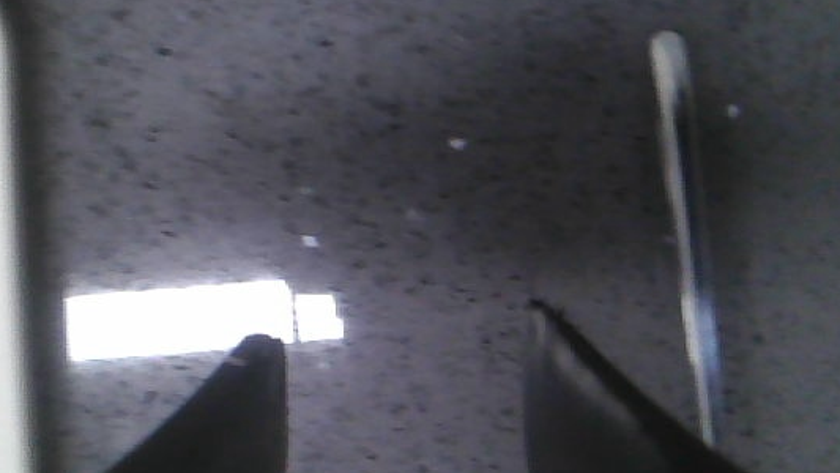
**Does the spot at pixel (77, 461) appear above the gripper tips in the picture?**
no

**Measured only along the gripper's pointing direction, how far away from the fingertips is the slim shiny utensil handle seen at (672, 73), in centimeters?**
9.9

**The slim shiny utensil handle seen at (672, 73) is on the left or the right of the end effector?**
right

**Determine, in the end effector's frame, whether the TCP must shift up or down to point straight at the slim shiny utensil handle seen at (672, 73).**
up

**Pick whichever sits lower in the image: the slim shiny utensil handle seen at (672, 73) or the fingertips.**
the fingertips

